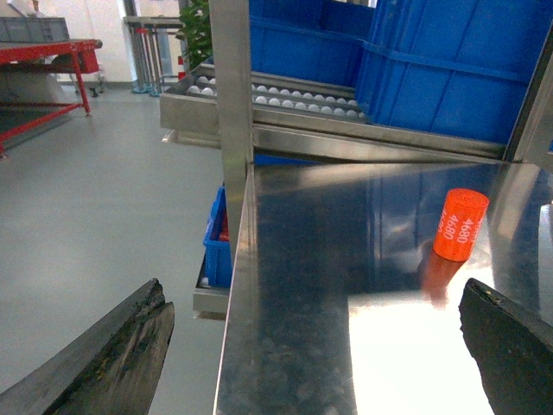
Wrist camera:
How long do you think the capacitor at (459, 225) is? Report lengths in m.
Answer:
approximately 0.096 metres
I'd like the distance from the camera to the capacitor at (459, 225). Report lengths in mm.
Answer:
approximately 427 millimetres
